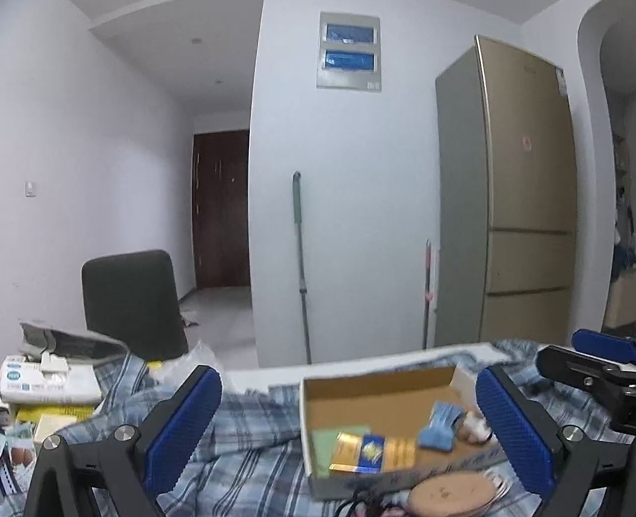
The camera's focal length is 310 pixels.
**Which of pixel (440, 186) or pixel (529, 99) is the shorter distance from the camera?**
pixel (529, 99)

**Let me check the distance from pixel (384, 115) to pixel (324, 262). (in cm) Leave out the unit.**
79

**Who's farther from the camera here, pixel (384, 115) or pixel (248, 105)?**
pixel (248, 105)

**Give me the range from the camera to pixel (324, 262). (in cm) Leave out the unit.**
147

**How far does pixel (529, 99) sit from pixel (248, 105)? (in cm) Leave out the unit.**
351

